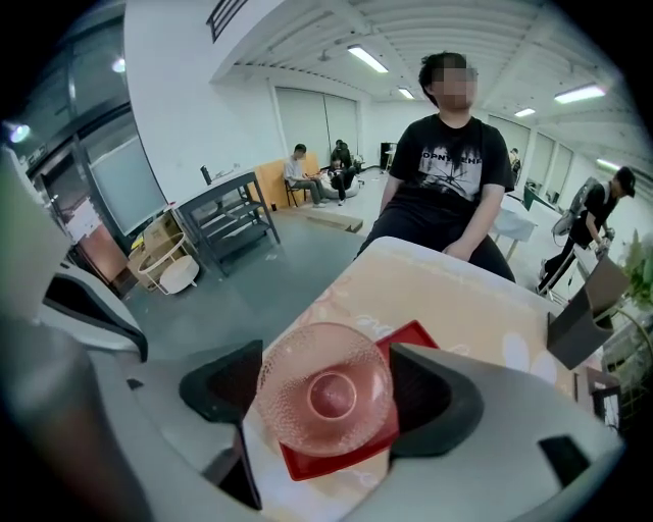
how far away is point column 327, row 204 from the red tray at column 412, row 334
About 283 centimeters, straight-line.
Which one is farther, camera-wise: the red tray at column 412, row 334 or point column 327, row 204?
Point column 327, row 204 is further.
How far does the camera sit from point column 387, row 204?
Estimated at 67 centimeters.
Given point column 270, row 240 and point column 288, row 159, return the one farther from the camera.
Point column 288, row 159 is the farther one.
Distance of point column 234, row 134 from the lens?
Somewhere near 173 centimeters.
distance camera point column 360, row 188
Roughly 327 centimeters.
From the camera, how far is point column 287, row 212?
About 232 centimeters from the camera.
